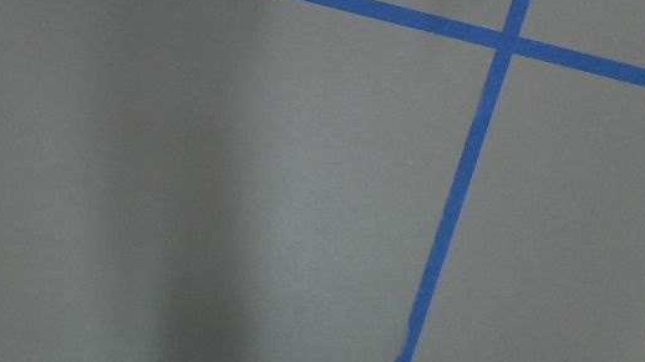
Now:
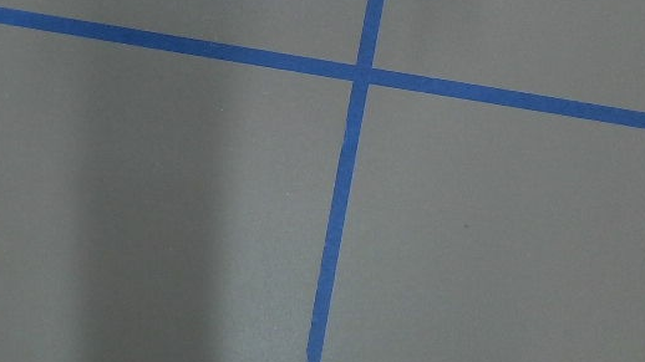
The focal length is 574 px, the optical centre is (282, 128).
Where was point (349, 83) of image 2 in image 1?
[491, 51]
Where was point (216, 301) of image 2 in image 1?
[321, 265]
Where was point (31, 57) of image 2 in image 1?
out of view
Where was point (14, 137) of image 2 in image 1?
[125, 77]
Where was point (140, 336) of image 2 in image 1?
[239, 292]
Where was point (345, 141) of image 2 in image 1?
[478, 112]
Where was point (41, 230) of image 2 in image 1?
[147, 177]
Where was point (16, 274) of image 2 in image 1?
[118, 219]
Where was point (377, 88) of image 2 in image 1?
[522, 59]
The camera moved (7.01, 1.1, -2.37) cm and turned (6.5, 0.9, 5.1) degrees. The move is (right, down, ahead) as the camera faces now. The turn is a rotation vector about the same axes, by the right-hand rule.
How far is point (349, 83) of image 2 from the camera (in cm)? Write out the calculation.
In image 1: (491, 51)
Lens distortion: small
Without the rotation = (491, 51) rotated by (-6.5, -0.9, -5.1) degrees = (474, 99)
Shift in x = 474 − 349 = 125 px
Pixels from centre = 474 − 282 = 192 px
Depth = (focal length × move right − pixels from centre × move ahead) ÷ shift = (574 × 7.01 − 192 × (-2.37)) ÷ 125 = (4023.74 − (-455.04)) ÷ 125 = 4478.78 ÷ 125 = 35.8 cm
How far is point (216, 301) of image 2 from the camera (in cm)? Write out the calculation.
In image 1: (321, 265)
Lens distortion: small
Without the rotation = (321, 265) rotated by (-6.5, -0.9, -5.1) degrees = (329, 332)
Shift in x = 329 − 216 = 113 px
Pixels from centre = 329 − 282 = 47 px
Depth = (focal length × move right − pixels from centre × move ahead) ÷ shift = (574 × 7.01 − 47 × (-2.37)) ÷ 113 = (4023.74 − (-111.39)) ÷ 113 = 4135.13 ÷ 113 = 36.6 cm
